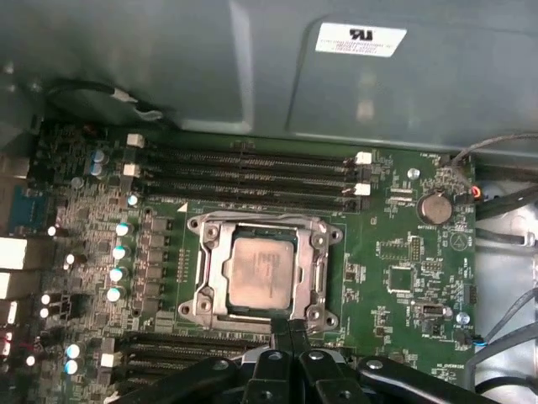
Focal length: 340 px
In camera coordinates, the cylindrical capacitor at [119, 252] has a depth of 20.9 cm.
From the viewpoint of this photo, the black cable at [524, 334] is 17.3 cm away.
